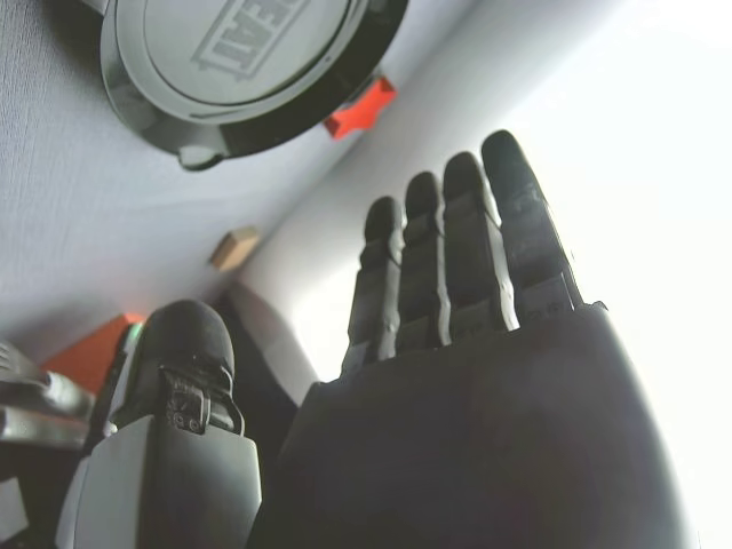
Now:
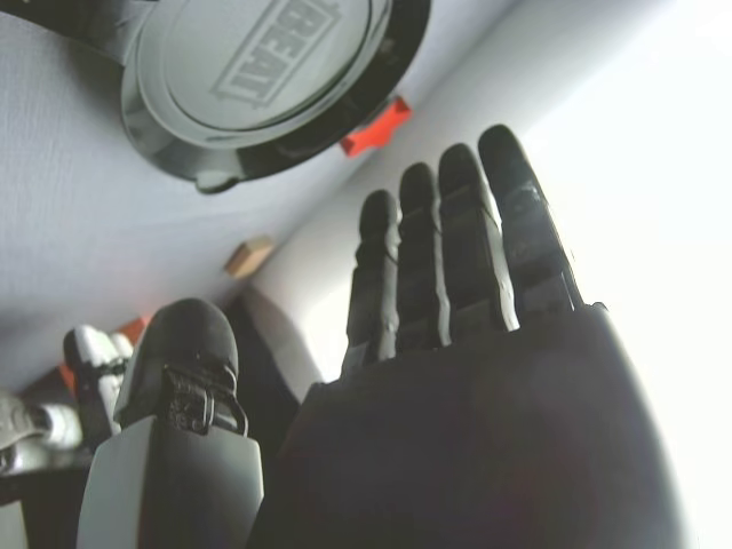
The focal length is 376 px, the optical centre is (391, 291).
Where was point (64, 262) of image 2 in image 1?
[43, 247]
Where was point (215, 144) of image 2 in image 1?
[198, 119]
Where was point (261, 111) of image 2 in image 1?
[244, 84]
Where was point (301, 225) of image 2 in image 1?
[288, 216]
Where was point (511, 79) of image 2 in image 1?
[495, 59]
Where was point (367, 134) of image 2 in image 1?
[352, 115]
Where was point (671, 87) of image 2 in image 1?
[652, 62]
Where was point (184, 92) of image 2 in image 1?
[165, 58]
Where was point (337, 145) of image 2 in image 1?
[323, 126]
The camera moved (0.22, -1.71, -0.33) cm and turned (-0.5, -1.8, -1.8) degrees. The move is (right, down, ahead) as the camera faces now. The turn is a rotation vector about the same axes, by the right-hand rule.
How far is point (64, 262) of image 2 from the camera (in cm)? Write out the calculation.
Match in image 1: (43, 247)
Lens distortion: small
Without the rotation = (43, 247) rotated by (0.5, 1.8, 1.8) degrees = (65, 234)
Disparity in y = 234 - 262 = -28 px
Pixels from centre = 234 - 291 = -57 px
Depth = (focal length * move down - pixels from centre * move ahead) / disparity = (376 * (-1.71) - (-57) * (-0.33)) / (-28) = (-642.96 - 18.81) / (-28) = -661.77 / (-28) = 23.6 cm
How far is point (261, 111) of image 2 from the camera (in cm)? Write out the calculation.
Match in image 1: (244, 84)
Lens distortion: small
Without the rotation = (244, 84) rotated by (0.5, 1.8, 1.8) degrees = (263, 78)
Disparity in y = 78 - 111 = -33 px
Pixels from centre = 78 - 291 = -213 px
Depth = (focal length * move down - pixels from centre * move ahead) / disparity = (376 * (-1.71) - (-213) * (-0.33)) / (-33) = (-642.96 - 70.29) / (-33) = -713.25 / (-33) = 21.6 cm
